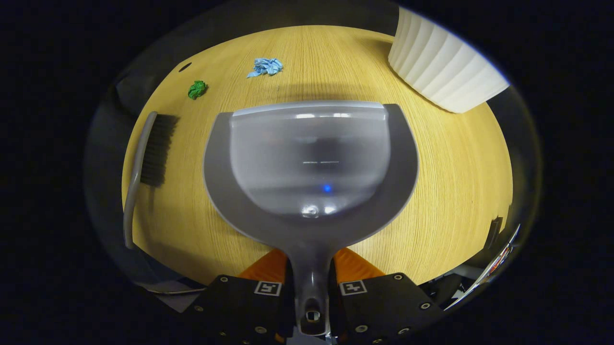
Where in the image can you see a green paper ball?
(197,89)

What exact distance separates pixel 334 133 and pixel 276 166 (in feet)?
0.238

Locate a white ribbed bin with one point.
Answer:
(443, 67)

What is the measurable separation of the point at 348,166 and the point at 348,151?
0.017m

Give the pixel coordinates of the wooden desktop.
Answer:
[446, 191]

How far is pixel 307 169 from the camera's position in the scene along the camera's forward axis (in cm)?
15.7

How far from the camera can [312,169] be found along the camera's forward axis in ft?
0.514

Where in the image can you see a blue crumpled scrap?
(264, 67)

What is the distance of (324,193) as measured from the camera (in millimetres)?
153

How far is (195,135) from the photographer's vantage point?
0.180 m

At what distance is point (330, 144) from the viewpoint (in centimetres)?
15.6

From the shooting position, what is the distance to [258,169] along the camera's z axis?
0.526 ft

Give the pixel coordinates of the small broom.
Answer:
(146, 163)

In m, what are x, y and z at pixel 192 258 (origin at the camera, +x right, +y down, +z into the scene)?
(-0.166, 0.119, 0.166)

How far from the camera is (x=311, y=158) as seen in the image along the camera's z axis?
0.517 ft

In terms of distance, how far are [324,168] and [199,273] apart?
0.250 m

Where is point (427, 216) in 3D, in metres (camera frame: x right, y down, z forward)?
(0.149, 0.040, 0.145)

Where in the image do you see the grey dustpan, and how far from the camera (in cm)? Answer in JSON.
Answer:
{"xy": [310, 163], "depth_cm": 15.7}

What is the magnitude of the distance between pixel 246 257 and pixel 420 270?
0.747 feet

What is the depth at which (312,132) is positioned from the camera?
0.517ft
